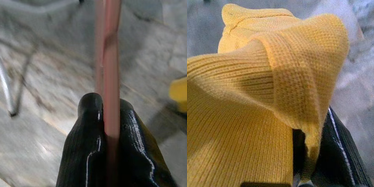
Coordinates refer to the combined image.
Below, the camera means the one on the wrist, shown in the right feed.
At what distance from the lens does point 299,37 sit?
5.8cm

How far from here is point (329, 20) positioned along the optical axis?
6.1 centimetres

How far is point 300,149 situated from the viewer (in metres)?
0.063

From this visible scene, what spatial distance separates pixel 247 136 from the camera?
0.066 m

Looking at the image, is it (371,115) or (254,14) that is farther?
(371,115)

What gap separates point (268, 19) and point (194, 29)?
726 mm

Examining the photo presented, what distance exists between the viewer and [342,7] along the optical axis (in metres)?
0.756

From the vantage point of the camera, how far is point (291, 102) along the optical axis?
0.057 metres

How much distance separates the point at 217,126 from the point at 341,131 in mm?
50

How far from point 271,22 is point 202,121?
0.276ft

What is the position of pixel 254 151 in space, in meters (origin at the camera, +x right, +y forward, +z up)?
(-0.010, 0.063, -0.023)

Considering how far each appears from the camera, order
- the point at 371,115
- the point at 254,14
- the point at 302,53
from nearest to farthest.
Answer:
1. the point at 302,53
2. the point at 254,14
3. the point at 371,115

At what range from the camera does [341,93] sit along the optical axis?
672 millimetres

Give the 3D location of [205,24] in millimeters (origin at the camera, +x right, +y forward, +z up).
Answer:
(-335, 707, 309)

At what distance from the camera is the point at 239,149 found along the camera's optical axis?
0.062 m

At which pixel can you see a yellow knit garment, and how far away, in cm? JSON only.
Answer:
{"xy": [237, 117], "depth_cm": 6.7}

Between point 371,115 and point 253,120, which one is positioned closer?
point 253,120

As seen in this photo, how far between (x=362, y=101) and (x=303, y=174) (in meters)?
0.687
